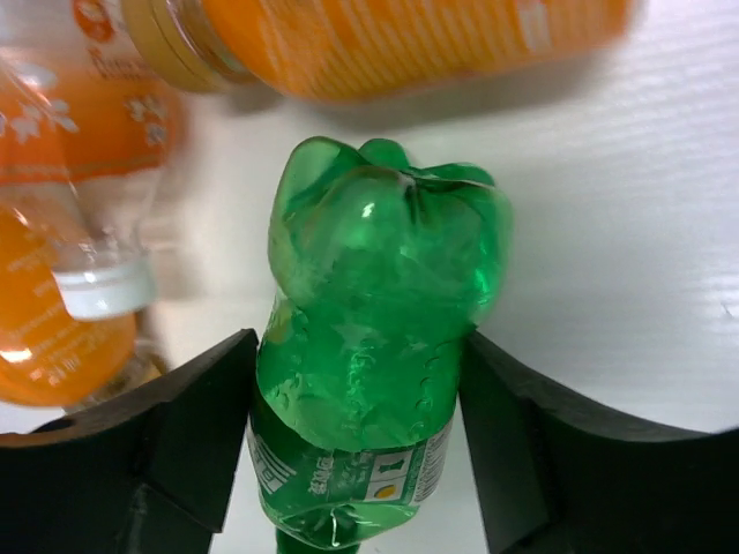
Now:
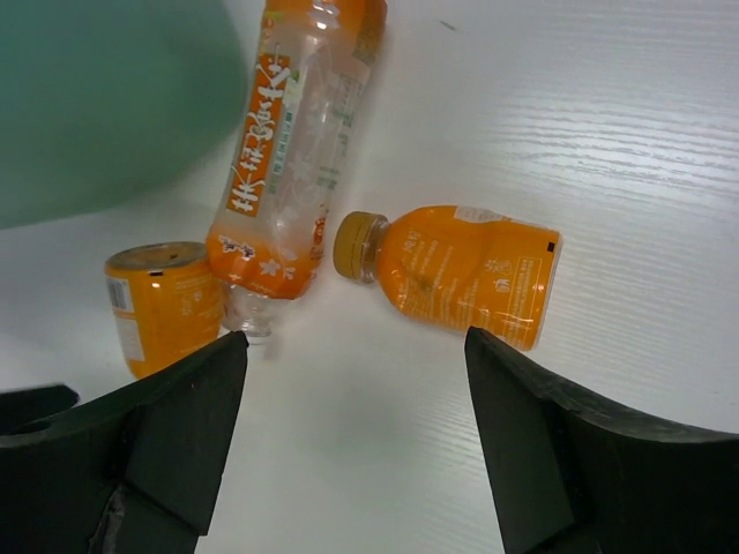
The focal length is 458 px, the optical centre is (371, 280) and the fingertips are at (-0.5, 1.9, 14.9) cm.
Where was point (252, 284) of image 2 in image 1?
[19, 171]
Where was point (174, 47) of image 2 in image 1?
out of view
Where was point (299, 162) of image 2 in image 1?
out of view
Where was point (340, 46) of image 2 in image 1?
out of view
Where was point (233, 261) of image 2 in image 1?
out of view
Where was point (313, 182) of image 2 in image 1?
out of view
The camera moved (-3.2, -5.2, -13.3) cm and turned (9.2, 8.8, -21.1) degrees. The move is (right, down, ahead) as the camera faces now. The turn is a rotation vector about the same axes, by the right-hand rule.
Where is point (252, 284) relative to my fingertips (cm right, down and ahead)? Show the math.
Same point in image 1: (19, 171)
Lens distortion: small
Corrected for the turn = (19, 171) rotated by (-9.2, -8.8, 21.1) degrees = (-26, 95)
Shift in x = -26 - 252 = -278 px
Pixels from centre = -26 - 371 = -397 px
Depth = (focal length × move right - pixels from centre × move ahead) / shift = (458 × (-3.2) - (-397) × (-13.3)) / (-278) = (-1465.6 - 5280.1) / (-278) = -6745.7 / (-278) = 24.3 cm
Right of the camera = (x - centre x) × depth / focal length = (252 - 371) × 24.3 / 458 = -6.3 cm
Down from the camera = (y - centre y) × depth / focal length = (284 - 280) × 24.3 / 458 = 0.2 cm
Offset = (right, down, depth) - fingertips = (-6.3, 0.2, 24.3) - (-0.5, 1.9, 14.9) = (-5.8, -1.7, 9.4) cm
Between the fingers? no
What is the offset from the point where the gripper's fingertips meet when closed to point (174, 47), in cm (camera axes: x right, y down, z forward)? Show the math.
Same point in image 1: out of view, so can't triangulate
Depth ≈ 27.2 cm
Right of the camera ≈ -11.8 cm
Down from the camera ≈ -14.0 cm
Offset = (right, down, depth) - fingertips = (-11.8, -14.0, 27.2) - (-0.5, 1.9, 14.9) = (-11.3, -15.9, 12.3) cm
Between the fingers? no
